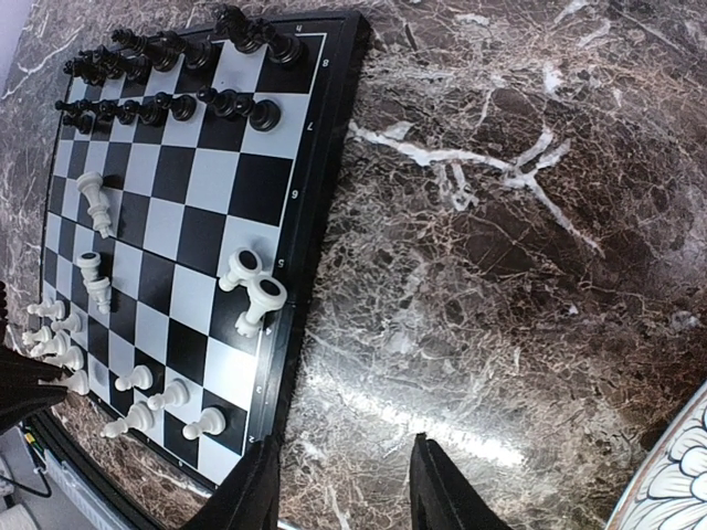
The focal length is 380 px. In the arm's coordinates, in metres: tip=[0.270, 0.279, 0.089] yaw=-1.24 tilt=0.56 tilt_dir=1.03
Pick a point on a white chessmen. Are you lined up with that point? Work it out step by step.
White chessmen: at (212, 424)
Where the gripper would land: (409, 374)
Error right in the image ≈ -0.099 m
Error up in the image ≈ -0.035 m
Image right, in the arm's axes = (cos(yaw), sin(yaw)) = (cos(-1.24), sin(-1.24)) = (0.325, -0.946)
Image up, in the arm's axes = (-sin(yaw), cos(yaw)) = (0.946, 0.325)
Move = error right * image right + error up * image up = -0.099 * (0.325, -0.946) + (-0.035) * (0.946, 0.325) = (-0.065, 0.082) m
Target = tip + move = (0.270, 0.279) + (-0.065, 0.082) = (0.205, 0.361) m
Distance to move = sqrt((-0.065)^2 + 0.082^2) = 0.105 m
Lined up (within 0.02 m)? 0.105 >= 0.02, so no
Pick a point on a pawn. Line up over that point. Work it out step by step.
Pawn: at (140, 380)
Where the gripper would land: (409, 374)
Error right in the image ≈ -0.159 m
Error up in the image ≈ -0.022 m
Image right, in the arm's axes = (cos(yaw), sin(yaw)) = (cos(-1.24), sin(-1.24)) = (0.325, -0.946)
Image up, in the arm's axes = (-sin(yaw), cos(yaw)) = (0.946, 0.325)
Move = error right * image right + error up * image up = -0.159 * (0.325, -0.946) + (-0.022) * (0.946, 0.325) = (-0.072, 0.143) m
Target = tip + move = (0.270, 0.279) + (-0.072, 0.143) = (0.198, 0.422) m
Distance to move = sqrt((-0.072)^2 + 0.143^2) = 0.160 m
Lined up to begin with (within 0.02 m)? 0.160 >= 0.02, so no
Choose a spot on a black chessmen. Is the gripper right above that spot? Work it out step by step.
Black chessmen: at (162, 57)
Where the gripper would land: (409, 374)
Error right in the image ≈ -0.136 m
Error up in the image ≈ 0.175 m
Image right, in the arm's axes = (cos(yaw), sin(yaw)) = (cos(-1.24), sin(-1.24)) = (0.325, -0.946)
Image up, in the arm's axes = (-sin(yaw), cos(yaw)) = (0.946, 0.325)
Move = error right * image right + error up * image up = -0.136 * (0.325, -0.946) + 0.175 * (0.946, 0.325) = (0.121, 0.186) m
Target = tip + move = (0.270, 0.279) + (0.121, 0.186) = (0.391, 0.465) m
Distance to move = sqrt(0.121^2 + 0.186^2) = 0.222 m
Lined up (within 0.02 m)? 0.222 >= 0.02, so no
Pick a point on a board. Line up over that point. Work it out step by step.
Board: at (204, 187)
Where the gripper would land: (409, 374)
Error right in the image ≈ -0.102 m
Error up in the image ≈ 0.091 m
Image right, in the arm's axes = (cos(yaw), sin(yaw)) = (cos(-1.24), sin(-1.24)) = (0.325, -0.946)
Image up, in the arm's axes = (-sin(yaw), cos(yaw)) = (0.946, 0.325)
Move = error right * image right + error up * image up = -0.102 * (0.325, -0.946) + 0.091 * (0.946, 0.325) = (0.053, 0.126) m
Target = tip + move = (0.270, 0.279) + (0.053, 0.126) = (0.323, 0.405) m
Distance to move = sqrt(0.053^2 + 0.126^2) = 0.137 m
Lined up to begin with (within 0.02 m)? 0.137 >= 0.02, so no
